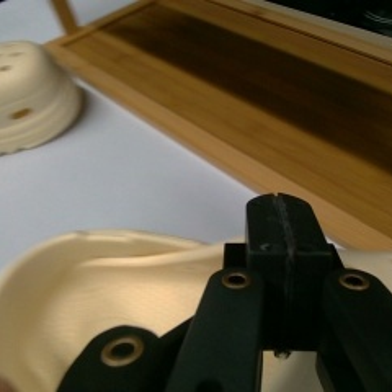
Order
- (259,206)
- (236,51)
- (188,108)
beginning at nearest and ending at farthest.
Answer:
(259,206) → (188,108) → (236,51)

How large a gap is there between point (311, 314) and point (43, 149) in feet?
1.033

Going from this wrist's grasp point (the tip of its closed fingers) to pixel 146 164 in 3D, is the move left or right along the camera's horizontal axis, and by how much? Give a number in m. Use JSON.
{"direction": "left", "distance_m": 0.063}

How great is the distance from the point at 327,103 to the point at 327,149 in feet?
0.193

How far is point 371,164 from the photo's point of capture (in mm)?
259

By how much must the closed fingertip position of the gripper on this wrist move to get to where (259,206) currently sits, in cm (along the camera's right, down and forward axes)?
(-0.5, -0.6, -1.1)

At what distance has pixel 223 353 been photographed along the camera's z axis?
0.054 metres

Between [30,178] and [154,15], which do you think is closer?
[30,178]

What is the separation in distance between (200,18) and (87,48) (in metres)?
0.139

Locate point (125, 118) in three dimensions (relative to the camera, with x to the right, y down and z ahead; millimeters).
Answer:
(-66, -74, 347)

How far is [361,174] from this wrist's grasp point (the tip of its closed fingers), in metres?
0.180

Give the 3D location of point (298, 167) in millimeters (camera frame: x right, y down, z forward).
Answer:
(80, -22, 270)

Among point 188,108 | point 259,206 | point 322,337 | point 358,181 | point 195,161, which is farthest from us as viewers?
point 188,108

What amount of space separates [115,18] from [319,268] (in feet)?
1.561

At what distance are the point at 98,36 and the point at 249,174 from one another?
294 millimetres

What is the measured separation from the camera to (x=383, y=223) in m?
0.227

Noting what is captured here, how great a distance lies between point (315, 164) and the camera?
0.882 feet

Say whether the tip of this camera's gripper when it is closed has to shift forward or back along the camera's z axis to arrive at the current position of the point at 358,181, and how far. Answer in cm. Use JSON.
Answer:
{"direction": "forward", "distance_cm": 14.1}

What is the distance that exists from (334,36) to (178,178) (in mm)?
247

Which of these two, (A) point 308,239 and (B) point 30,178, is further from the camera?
(B) point 30,178

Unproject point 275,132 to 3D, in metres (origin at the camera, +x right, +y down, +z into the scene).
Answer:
(0.068, -0.054, 0.297)

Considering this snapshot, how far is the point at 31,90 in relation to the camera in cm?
30.9

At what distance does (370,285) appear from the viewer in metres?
0.067

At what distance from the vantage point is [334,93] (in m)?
0.317

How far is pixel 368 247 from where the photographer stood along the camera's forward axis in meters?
0.213

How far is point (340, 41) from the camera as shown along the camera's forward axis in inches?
14.42
